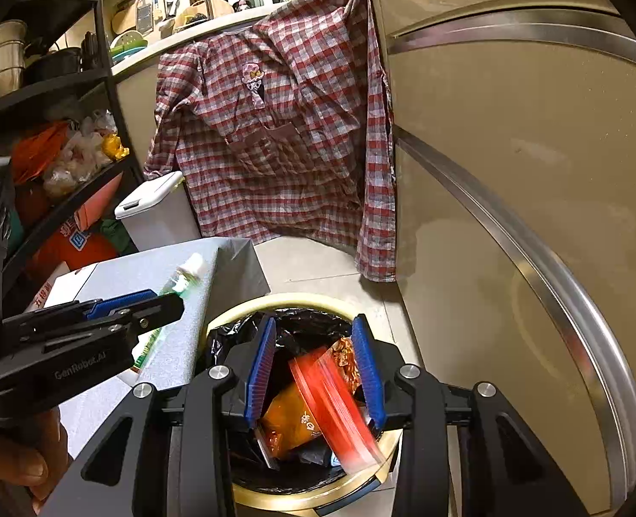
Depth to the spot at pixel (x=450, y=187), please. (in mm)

Approximately 273 mm.

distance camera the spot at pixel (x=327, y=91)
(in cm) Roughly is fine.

Somewhere near 46 cm.

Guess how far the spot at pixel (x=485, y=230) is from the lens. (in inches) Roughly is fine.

Close to 8 in.

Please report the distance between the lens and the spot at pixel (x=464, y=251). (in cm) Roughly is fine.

Close to 26 cm.

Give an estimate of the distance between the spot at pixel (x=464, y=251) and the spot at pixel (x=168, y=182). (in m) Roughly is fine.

It comes to 0.82 m.

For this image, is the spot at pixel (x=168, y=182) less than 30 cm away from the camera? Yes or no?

No

